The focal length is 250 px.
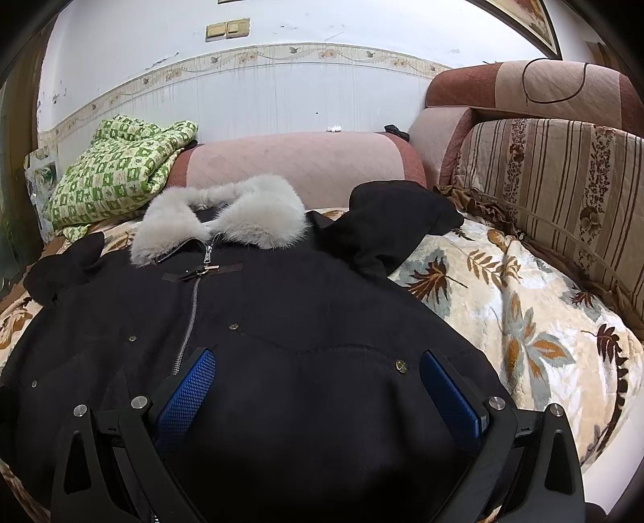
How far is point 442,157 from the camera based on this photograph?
644 mm

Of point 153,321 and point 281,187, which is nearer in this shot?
point 153,321

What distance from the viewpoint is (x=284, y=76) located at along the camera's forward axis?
0.673m

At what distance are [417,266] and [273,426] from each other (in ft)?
0.981

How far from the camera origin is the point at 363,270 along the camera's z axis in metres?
0.307

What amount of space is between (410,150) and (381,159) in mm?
139

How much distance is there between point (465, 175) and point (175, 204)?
76.0cm

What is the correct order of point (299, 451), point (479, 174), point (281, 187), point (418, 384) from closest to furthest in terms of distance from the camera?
point (299, 451) → point (418, 384) → point (281, 187) → point (479, 174)

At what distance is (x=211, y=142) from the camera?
2.468ft

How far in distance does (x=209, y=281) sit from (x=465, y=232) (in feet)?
1.666

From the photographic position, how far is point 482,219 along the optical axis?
51.9 cm

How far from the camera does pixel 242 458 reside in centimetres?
10.3

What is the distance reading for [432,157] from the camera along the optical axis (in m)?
0.684

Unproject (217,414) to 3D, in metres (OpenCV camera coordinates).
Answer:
(-0.062, 0.084, 0.126)

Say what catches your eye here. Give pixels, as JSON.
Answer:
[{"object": "striped cushion", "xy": [564, 193]}]

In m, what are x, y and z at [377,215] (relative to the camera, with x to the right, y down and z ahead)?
(0.079, -0.082, 0.316)

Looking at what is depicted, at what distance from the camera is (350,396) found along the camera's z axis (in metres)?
0.128

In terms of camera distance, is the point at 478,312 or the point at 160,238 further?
the point at 160,238
